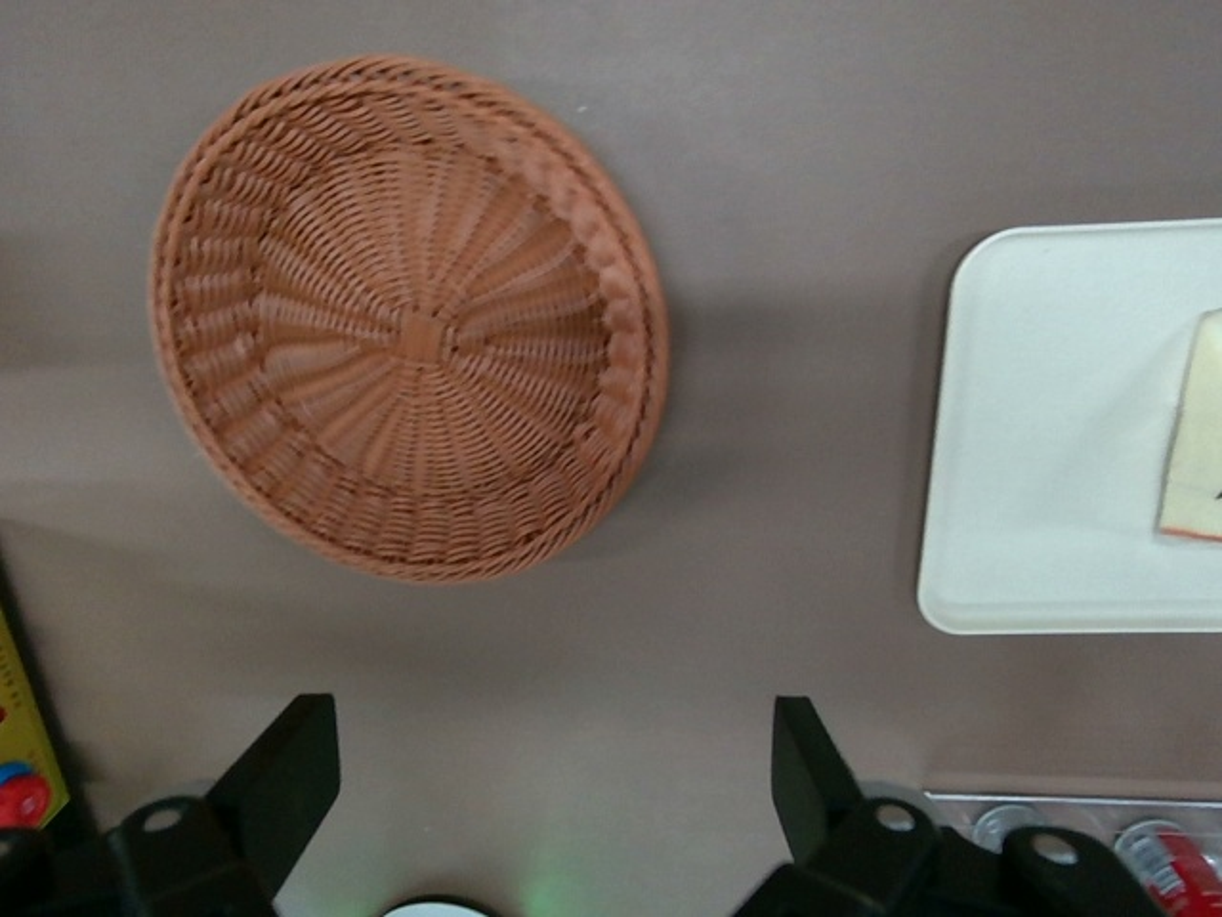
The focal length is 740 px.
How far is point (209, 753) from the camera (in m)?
0.60
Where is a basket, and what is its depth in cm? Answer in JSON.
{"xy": [409, 310], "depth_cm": 44.5}
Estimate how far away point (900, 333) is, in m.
0.44
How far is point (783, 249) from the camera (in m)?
0.43
